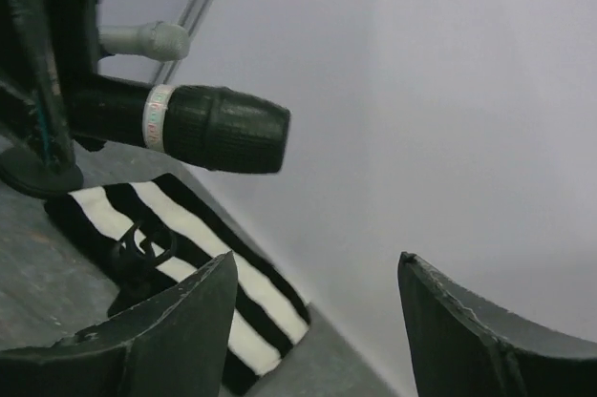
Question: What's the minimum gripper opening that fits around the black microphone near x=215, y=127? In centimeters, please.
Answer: roughly 3.5cm

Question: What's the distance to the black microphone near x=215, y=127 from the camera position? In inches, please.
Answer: The depth is 8.2in.

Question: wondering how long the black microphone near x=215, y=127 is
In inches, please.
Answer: I'd put the black microphone near x=215, y=127 at 4.3in.

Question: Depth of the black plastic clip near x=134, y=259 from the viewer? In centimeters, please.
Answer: That's 32.9cm.

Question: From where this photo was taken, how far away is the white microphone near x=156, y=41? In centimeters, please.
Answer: The camera is 49.7cm from the white microphone near x=156, y=41.

